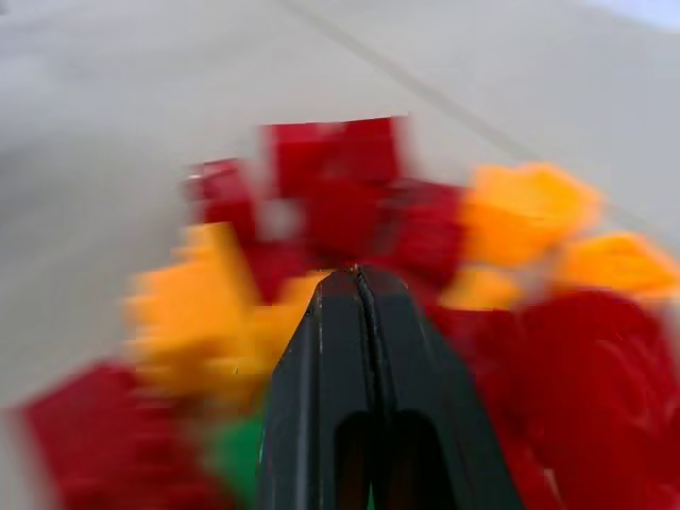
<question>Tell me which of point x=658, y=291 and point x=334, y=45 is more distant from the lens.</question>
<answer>point x=334, y=45</answer>
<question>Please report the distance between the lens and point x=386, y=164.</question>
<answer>approximately 18.1 cm</answer>
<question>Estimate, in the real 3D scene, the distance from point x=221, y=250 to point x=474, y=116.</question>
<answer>approximately 18.5 cm</answer>
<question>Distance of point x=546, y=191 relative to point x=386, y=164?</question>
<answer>approximately 6.7 cm</answer>
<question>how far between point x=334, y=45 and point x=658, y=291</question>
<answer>approximately 25.8 cm</answer>
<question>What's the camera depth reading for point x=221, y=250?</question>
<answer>approximately 13.6 cm</answer>
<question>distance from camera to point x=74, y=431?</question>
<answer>approximately 10.1 cm</answer>
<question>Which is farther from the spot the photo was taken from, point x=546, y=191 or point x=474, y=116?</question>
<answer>point x=474, y=116</answer>
